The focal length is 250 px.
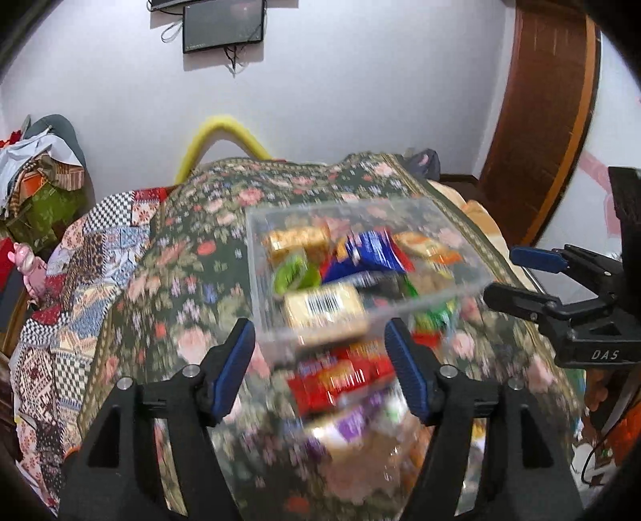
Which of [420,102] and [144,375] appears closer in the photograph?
[144,375]

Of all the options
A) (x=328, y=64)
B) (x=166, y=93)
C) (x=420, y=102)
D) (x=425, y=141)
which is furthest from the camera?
(x=425, y=141)

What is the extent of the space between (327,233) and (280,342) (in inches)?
5.88

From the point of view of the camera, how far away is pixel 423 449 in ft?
0.433

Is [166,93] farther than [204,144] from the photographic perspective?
No

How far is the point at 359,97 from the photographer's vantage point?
47.39 inches

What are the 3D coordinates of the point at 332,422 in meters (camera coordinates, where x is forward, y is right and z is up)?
(0.167, 0.009, -0.132)

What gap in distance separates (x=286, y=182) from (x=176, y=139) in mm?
962

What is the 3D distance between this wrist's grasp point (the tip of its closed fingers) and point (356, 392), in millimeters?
65

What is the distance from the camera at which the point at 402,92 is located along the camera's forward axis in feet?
4.037

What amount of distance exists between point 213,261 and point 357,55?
1367 mm

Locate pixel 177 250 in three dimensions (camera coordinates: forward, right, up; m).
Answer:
(0.329, -0.219, 0.013)

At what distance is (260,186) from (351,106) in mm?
1138

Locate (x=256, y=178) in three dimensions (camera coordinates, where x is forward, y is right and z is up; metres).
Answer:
(0.495, -0.139, 0.171)

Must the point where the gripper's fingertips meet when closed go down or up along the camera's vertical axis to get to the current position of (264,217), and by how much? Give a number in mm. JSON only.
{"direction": "up", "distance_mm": 82}

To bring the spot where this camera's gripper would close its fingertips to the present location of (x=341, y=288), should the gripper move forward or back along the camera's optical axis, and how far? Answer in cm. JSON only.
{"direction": "forward", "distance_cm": 11.2}

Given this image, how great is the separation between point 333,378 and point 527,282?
0.393 m

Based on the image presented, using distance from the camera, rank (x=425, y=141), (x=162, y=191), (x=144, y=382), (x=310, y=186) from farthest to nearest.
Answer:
1. (x=425, y=141)
2. (x=162, y=191)
3. (x=310, y=186)
4. (x=144, y=382)

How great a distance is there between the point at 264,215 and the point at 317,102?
3.991ft

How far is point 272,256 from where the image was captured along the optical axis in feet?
0.894

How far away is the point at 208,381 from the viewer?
0.226 ft

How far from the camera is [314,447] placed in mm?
152

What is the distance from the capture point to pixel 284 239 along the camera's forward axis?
278 mm

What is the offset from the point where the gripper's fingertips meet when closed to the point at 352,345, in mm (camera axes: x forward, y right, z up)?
(95, 30, -48)

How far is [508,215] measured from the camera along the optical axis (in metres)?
1.588

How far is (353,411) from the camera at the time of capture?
0.173 meters

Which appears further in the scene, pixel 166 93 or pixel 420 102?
pixel 420 102
